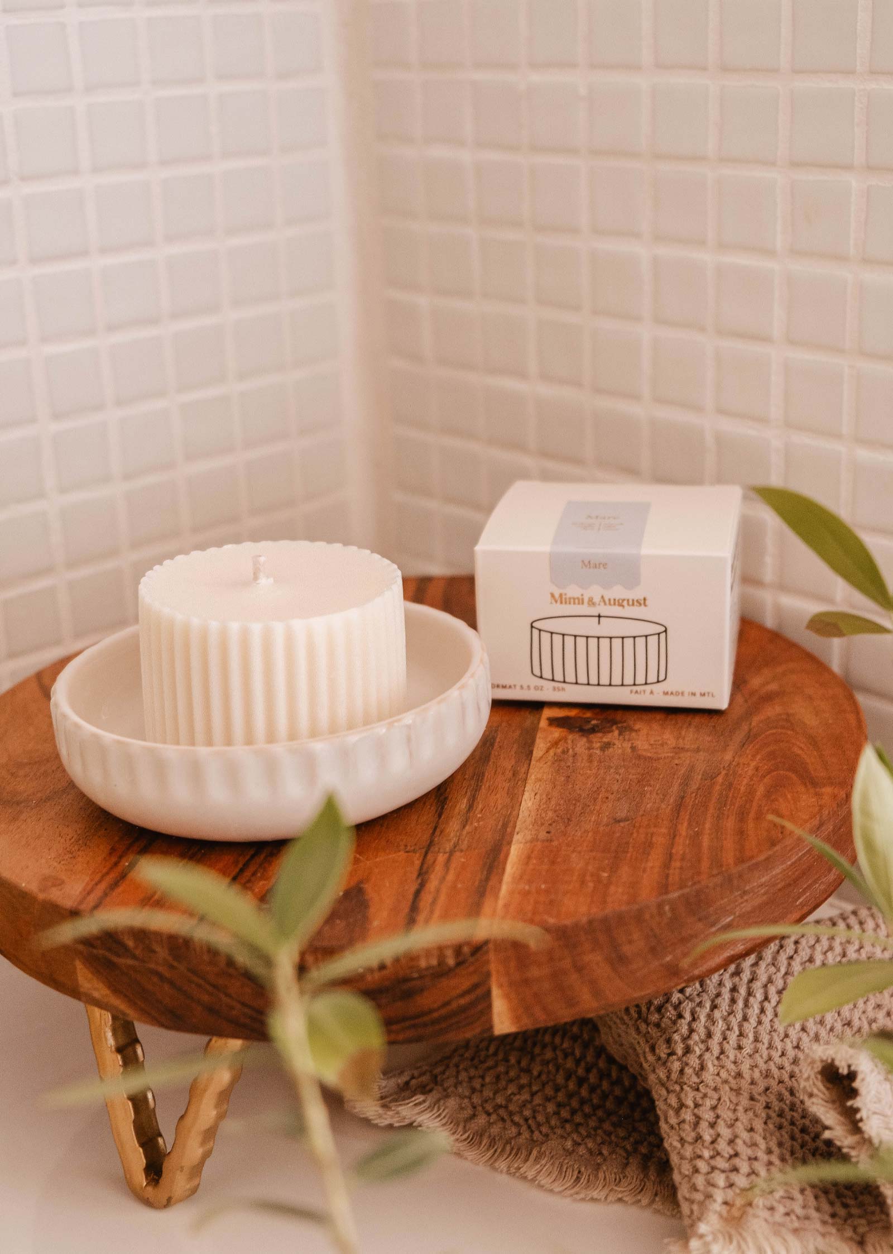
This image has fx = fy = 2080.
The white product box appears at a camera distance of 71.5 cm.
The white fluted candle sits 61.4 cm from the camera.
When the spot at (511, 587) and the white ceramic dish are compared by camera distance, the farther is the spot at (511, 587).
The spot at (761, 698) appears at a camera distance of 73.0 cm.
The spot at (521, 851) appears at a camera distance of 62.3 cm.
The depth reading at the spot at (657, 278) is 80.0 cm.
